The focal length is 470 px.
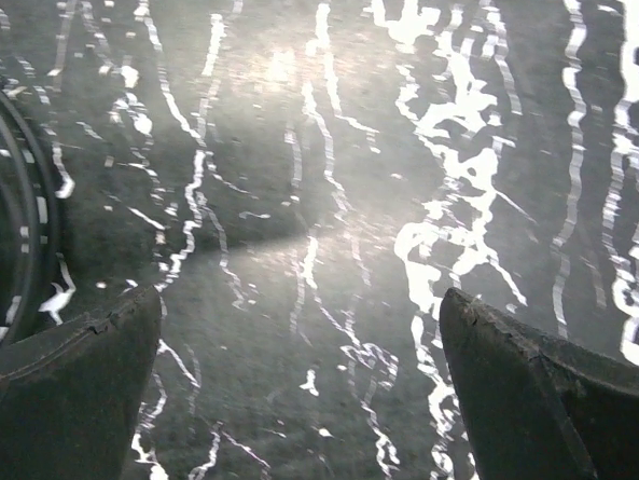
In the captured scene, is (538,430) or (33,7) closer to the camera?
(538,430)

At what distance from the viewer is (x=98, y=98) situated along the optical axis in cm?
20.9

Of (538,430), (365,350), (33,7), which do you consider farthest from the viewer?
(365,350)

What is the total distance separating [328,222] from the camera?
9.63 inches

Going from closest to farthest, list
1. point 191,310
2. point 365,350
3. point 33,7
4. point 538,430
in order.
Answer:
1. point 538,430
2. point 33,7
3. point 191,310
4. point 365,350

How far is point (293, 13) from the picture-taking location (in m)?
0.217

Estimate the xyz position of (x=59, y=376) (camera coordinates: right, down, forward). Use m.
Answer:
(-0.050, 0.026, 0.087)

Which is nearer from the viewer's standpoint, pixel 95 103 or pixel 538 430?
pixel 538 430

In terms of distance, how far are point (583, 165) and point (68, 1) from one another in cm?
27.5

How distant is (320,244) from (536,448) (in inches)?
6.61

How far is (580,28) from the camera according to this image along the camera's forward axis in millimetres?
247

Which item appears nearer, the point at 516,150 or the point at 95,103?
the point at 95,103

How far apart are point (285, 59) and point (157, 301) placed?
13.4 centimetres

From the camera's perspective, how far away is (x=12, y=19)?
0.194m

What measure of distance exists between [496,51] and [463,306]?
16.9cm

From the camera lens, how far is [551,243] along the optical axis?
0.275 metres

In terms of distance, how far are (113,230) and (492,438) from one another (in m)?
0.189

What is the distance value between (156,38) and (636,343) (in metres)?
0.336

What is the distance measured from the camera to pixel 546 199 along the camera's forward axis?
267 millimetres

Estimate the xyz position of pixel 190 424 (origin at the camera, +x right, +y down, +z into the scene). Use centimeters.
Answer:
(-7.2, 10.3, 25.7)

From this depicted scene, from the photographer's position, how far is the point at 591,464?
0.072 metres

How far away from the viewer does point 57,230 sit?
21.8 cm

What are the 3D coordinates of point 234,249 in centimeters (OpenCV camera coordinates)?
(-4.4, 0.5, 23.8)
